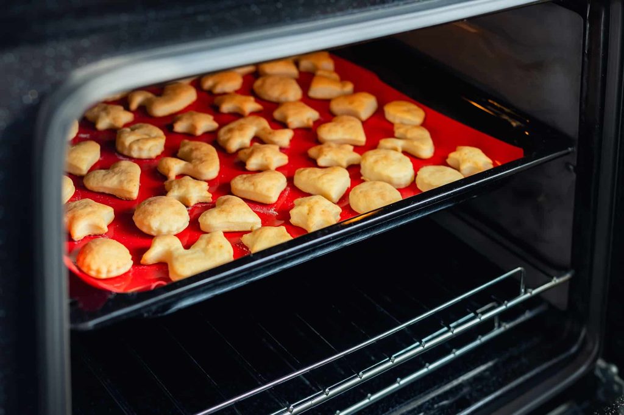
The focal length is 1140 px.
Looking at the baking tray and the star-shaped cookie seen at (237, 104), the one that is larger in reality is the baking tray.
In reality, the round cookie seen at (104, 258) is 4.0 centimetres wide.
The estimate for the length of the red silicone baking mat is 40.1 centimetres.
